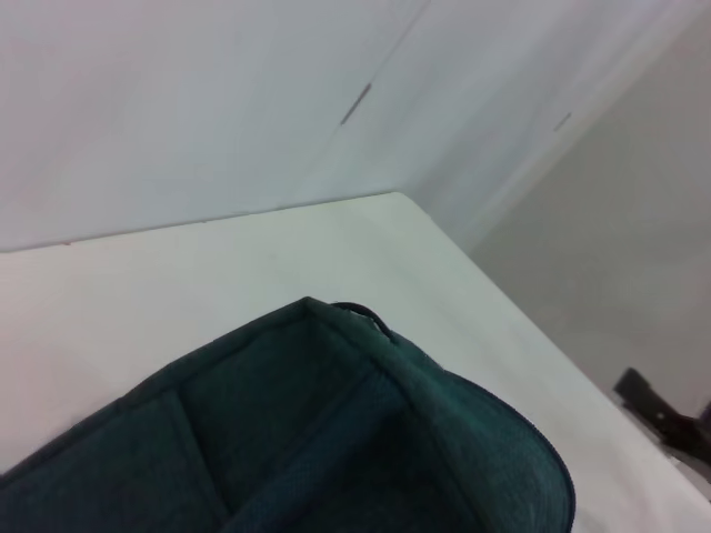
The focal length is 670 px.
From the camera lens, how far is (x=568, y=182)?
4.740ft

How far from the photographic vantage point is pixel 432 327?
67.2cm

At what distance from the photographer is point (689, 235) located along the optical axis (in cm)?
134.2

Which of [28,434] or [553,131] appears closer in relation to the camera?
[28,434]

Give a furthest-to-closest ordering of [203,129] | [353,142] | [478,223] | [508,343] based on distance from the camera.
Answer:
[478,223] > [508,343] > [353,142] > [203,129]

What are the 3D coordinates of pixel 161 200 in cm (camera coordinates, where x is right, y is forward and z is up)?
(-13.3, 48.3, 4.9)

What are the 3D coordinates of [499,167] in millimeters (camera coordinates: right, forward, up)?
(251, 1130, 171)

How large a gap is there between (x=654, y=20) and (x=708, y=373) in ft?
2.389

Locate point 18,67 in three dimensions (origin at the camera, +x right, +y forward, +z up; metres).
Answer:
(-0.147, 0.305, 0.090)

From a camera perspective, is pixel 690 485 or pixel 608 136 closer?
pixel 690 485

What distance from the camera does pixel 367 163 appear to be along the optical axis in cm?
70.2

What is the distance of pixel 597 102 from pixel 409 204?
585 millimetres

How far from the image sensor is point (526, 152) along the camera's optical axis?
116.7cm

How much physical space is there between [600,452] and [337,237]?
0.349 m

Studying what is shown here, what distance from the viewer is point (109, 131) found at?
38.2 cm

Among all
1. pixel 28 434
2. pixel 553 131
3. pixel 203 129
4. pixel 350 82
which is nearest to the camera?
pixel 28 434

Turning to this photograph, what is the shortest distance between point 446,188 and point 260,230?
0.467 metres

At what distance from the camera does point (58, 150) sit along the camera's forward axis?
14.44 inches

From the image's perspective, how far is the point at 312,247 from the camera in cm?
63.6

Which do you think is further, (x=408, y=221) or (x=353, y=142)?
(x=408, y=221)

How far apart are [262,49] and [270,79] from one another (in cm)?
3.4

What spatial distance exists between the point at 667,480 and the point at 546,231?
2.642ft

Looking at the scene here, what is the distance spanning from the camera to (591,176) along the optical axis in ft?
4.652
